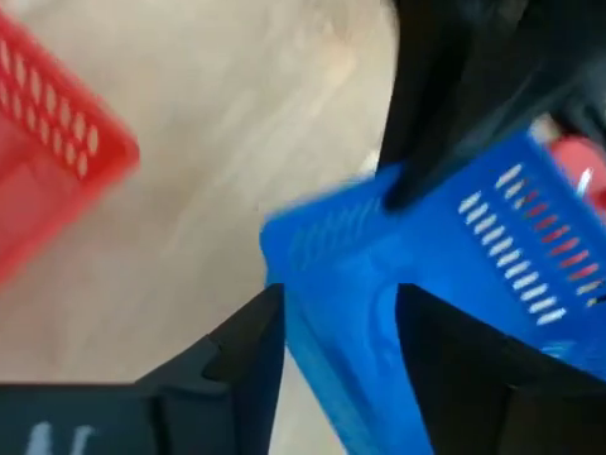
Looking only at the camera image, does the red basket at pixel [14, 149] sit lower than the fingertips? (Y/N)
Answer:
N.
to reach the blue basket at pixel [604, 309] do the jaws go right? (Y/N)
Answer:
Y.
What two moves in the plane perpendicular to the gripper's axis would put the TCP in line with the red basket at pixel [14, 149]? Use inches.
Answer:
5.5 inches to the left, 1.0 inches up.
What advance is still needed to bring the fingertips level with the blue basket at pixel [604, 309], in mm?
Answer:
~67 millimetres.
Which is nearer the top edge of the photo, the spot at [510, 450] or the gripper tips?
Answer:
The gripper tips.
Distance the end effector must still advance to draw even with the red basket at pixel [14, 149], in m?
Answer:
~0.086 metres.
